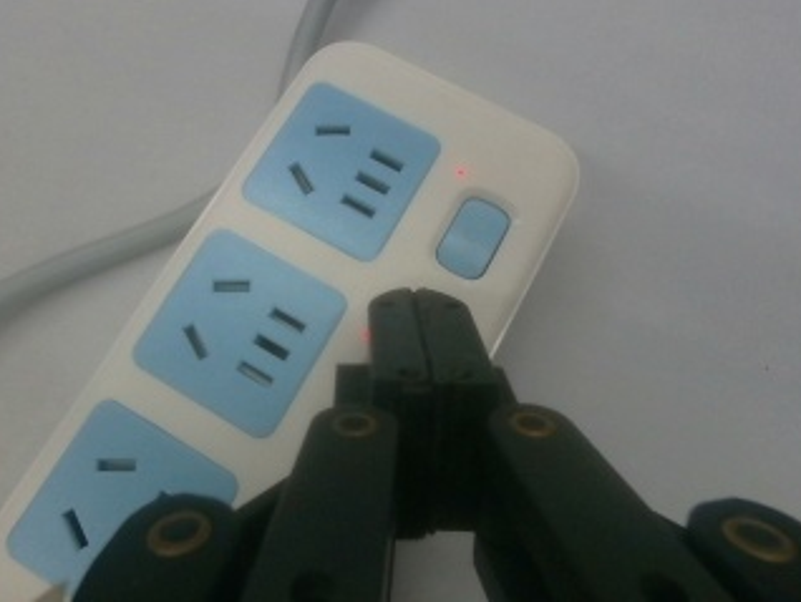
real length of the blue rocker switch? 0.7 inches
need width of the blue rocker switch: 0.4 inches
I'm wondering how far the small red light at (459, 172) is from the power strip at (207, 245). 2.2 inches
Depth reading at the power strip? 4.6 inches
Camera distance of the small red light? 4.8 inches
